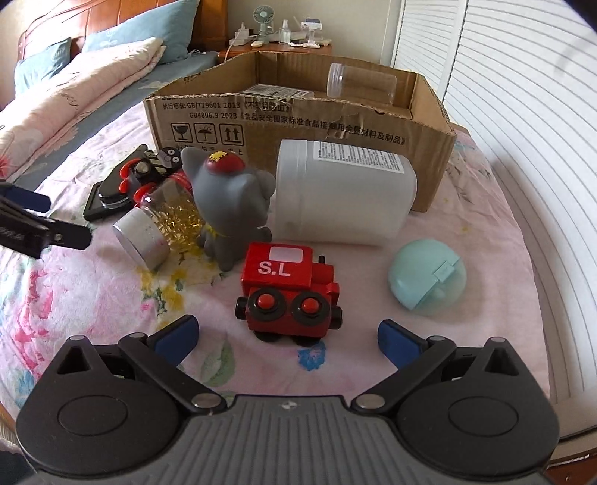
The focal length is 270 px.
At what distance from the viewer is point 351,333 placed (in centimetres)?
15.1

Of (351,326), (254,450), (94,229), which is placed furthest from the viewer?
(94,229)

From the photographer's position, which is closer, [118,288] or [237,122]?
[118,288]

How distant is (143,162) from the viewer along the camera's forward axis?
0.166 m

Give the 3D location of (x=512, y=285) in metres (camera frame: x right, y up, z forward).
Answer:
(0.175, -0.023, 0.166)

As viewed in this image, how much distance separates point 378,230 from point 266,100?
0.116 meters

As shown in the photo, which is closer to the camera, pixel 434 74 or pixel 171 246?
pixel 171 246

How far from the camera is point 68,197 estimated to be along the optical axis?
0.746ft

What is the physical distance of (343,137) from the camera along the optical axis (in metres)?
0.178

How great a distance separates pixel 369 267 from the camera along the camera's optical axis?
0.178 metres

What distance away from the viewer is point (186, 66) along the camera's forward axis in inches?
33.25

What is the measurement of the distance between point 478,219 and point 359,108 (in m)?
0.153

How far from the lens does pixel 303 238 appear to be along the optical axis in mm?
184

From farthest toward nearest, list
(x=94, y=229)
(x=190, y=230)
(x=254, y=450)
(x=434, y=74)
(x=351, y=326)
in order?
(x=434, y=74) > (x=94, y=229) > (x=190, y=230) > (x=351, y=326) > (x=254, y=450)

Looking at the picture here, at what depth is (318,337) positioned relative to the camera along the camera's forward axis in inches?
5.40

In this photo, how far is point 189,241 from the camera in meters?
0.179

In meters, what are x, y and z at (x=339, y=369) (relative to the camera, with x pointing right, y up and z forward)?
(0.026, -0.060, 0.137)

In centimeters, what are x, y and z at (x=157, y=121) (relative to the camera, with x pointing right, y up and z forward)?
(-11.5, 11.8, 20.2)

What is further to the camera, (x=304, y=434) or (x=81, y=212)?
(x=81, y=212)

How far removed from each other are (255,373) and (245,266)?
0.185 feet

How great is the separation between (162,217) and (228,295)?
6.3cm

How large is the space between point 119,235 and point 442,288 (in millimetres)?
200

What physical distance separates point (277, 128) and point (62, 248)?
20.9cm
